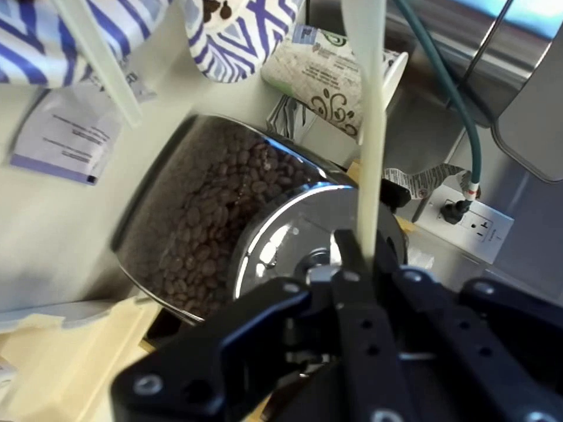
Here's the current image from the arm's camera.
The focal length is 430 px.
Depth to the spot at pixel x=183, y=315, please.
~0.271 meters
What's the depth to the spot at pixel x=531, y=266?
~0.581 meters
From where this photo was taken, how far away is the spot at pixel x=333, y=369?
~0.091 meters
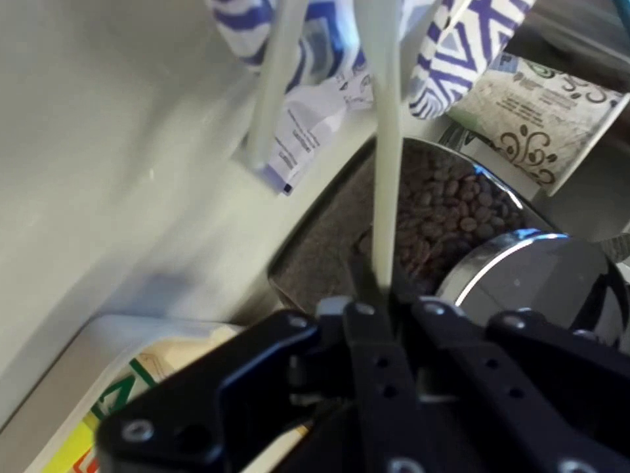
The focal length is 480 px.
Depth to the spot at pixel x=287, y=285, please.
~0.303 meters
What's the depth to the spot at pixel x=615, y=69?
~0.389 meters
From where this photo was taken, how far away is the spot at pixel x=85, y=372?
~0.169 meters
